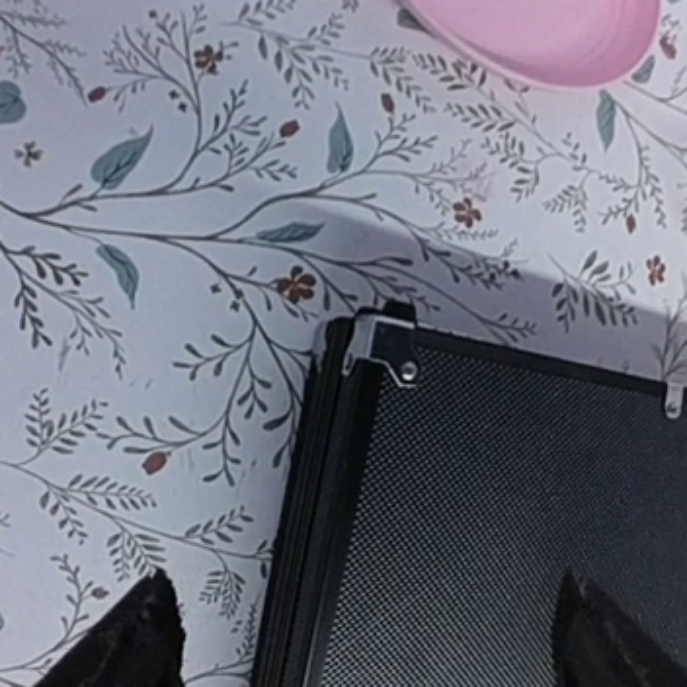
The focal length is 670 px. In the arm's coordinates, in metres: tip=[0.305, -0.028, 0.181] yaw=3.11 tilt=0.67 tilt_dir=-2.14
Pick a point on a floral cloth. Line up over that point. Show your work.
Floral cloth: at (170, 139)
Spot straight below the gripper: (204, 454)
Error right in the picture ≈ -0.018 m
Error up in the picture ≈ 0.129 m
Picture right, in the arm's axes = (cos(yaw), sin(yaw)) = (cos(3.11), sin(3.11)) = (-1.000, 0.032)
Picture up, in the arm's axes = (-sin(yaw), cos(yaw)) = (-0.032, -1.000)
Move = error right × picture right + error up × picture up = -0.018 × (-1.000, 0.032) + 0.129 × (-0.032, -1.000) = (0.014, -0.130) m
New position = tip + move = (0.305, -0.028) + (0.014, -0.130) = (0.319, -0.158) m
Length of the move = √(0.014² + (-0.130)²) = 0.131 m
Already lined up (within 0.02 m)? 0.131 ≥ 0.02, so no
